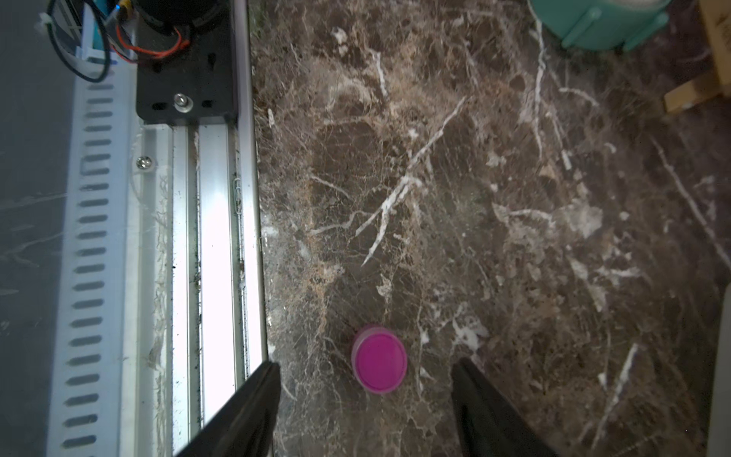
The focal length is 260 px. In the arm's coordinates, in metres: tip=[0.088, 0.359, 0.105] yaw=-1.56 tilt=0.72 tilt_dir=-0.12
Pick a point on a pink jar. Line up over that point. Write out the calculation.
Pink jar: at (380, 366)
Where the gripper would land: (352, 345)
Offset right in the image ~ 0.017 m
Offset up in the image ~ -0.010 m
Image right, in the arm's axes = (cos(yaw), sin(yaw)) = (cos(-1.56), sin(-1.56)) = (0.011, -1.000)
Image up, in the arm's axes = (-sin(yaw), cos(yaw)) = (1.000, 0.011)
Move = offset right * image right + offset up * image up = 0.017 * (0.011, -1.000) + (-0.010) * (1.000, 0.011) = (-0.010, -0.017) m
Target = tip + move = (0.088, 0.359) + (-0.010, -0.017) = (0.078, 0.342) m
Length of the move = sqrt((-0.010)**2 + (-0.017)**2) = 0.01972 m
Lined up before the move (within 0.02 m)? 0.01972 < 0.02, so yes
